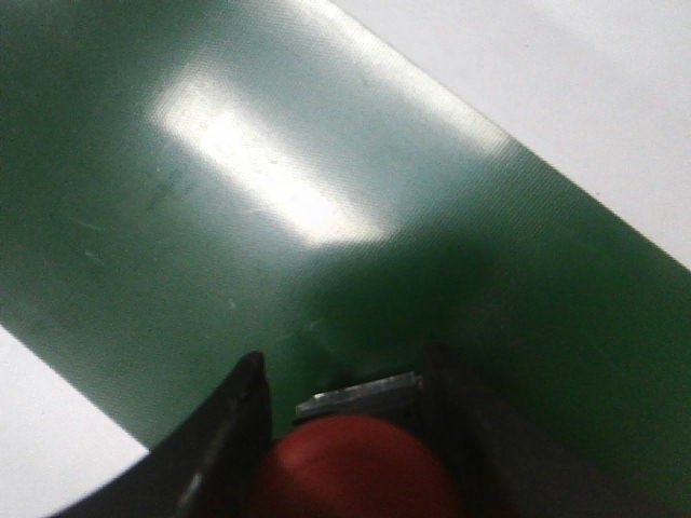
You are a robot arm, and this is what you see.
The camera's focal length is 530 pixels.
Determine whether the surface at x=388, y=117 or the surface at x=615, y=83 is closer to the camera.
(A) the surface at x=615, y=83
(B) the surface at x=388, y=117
B
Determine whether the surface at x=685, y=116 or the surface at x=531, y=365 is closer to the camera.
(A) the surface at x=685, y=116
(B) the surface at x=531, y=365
B
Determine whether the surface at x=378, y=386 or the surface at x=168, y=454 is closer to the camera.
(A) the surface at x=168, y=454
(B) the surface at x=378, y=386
A
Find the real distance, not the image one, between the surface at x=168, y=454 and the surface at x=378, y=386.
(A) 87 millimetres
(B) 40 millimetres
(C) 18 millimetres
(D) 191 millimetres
A
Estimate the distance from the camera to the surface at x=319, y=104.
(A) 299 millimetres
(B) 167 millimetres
B
